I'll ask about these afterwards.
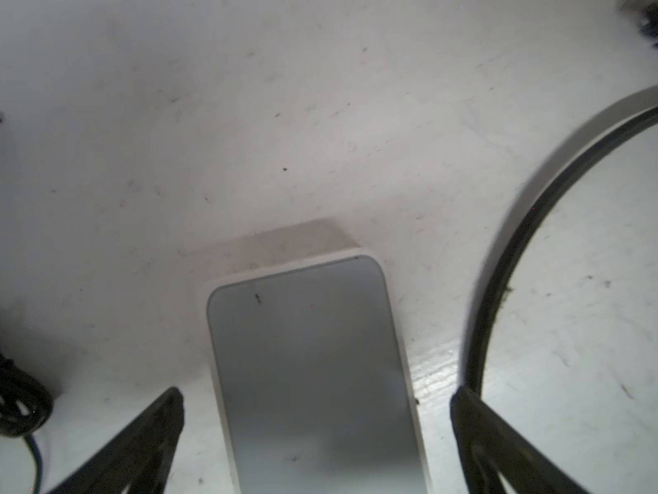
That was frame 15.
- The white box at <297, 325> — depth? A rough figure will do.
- 10 cm
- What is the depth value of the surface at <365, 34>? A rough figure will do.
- 12 cm
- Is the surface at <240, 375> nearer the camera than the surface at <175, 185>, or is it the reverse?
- The surface at <240, 375>
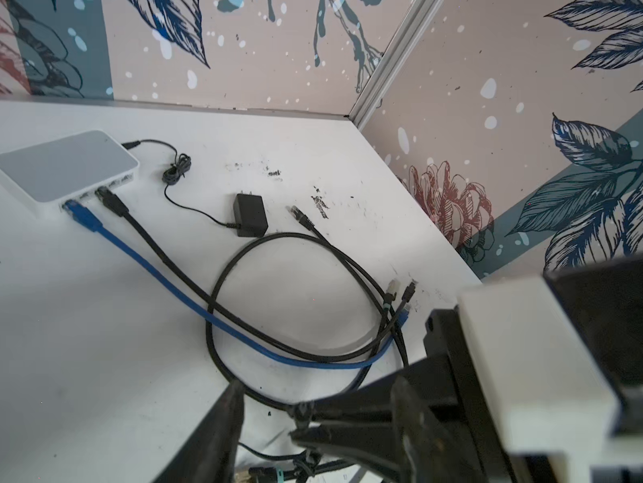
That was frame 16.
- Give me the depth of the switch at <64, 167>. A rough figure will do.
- 26 cm
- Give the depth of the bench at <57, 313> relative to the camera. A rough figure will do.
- 22 cm
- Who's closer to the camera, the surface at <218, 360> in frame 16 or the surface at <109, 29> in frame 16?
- The surface at <218, 360> in frame 16
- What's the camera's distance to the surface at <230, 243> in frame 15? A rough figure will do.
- 12 cm
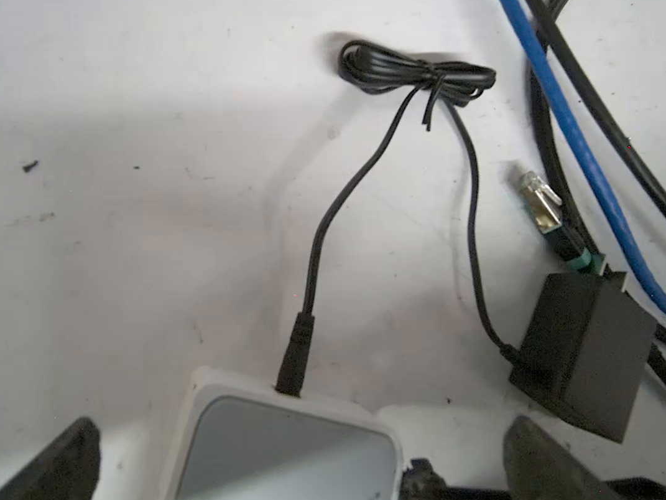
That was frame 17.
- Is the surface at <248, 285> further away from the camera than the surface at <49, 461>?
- Yes
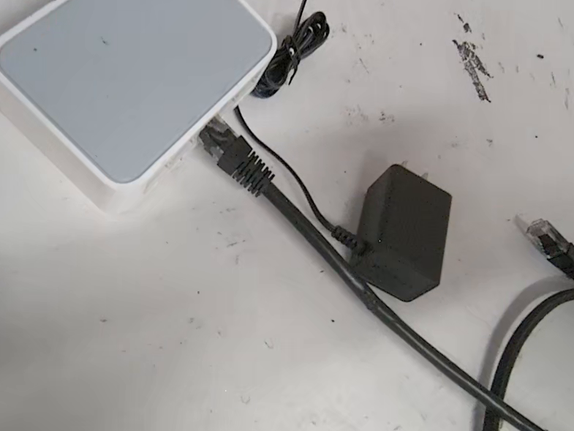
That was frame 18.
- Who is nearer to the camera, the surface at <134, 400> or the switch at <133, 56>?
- The surface at <134, 400>
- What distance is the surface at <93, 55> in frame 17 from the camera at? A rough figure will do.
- 13 cm
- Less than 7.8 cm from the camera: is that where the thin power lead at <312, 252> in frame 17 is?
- No
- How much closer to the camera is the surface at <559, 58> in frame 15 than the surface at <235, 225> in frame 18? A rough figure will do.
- 9 cm
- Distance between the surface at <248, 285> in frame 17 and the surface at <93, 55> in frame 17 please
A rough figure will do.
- 9 cm
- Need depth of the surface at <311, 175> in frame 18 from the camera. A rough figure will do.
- 25 cm
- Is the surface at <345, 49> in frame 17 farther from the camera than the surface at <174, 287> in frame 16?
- No
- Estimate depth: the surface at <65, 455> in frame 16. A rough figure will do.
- 18 cm
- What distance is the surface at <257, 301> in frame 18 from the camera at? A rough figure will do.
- 21 cm
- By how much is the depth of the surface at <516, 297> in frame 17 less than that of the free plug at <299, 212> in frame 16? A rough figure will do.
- 22 cm
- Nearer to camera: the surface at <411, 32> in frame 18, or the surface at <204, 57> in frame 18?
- The surface at <204, 57> in frame 18
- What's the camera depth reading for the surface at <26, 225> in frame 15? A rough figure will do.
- 11 cm
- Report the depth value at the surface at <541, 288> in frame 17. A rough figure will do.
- 20 cm
